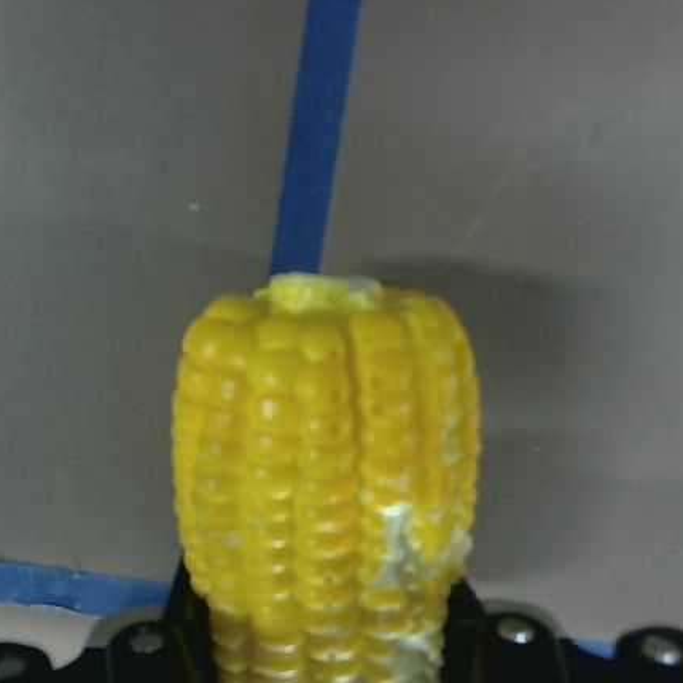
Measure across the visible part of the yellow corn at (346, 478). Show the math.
Actual size ≈ 4.8 cm
Edges: (174, 478), (475, 478)
Size in pixels = 475 − 174 = 301 px
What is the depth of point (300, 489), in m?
0.11
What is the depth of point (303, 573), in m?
0.11
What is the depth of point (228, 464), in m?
0.11
